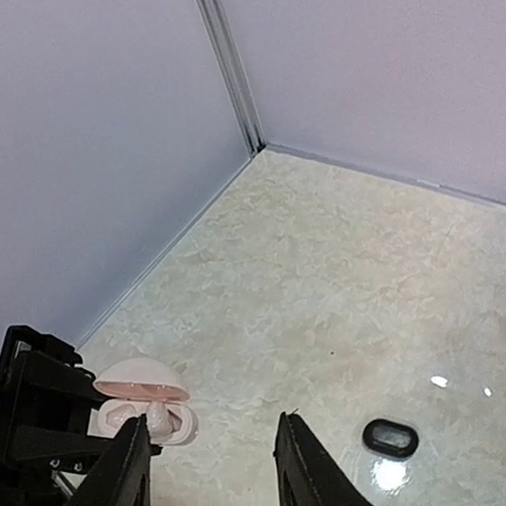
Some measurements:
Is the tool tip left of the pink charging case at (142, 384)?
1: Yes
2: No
2
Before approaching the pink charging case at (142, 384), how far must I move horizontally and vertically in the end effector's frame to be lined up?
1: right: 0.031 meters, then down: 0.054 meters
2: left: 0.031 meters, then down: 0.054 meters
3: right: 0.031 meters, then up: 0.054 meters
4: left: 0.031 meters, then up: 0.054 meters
2
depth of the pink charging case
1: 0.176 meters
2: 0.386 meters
1
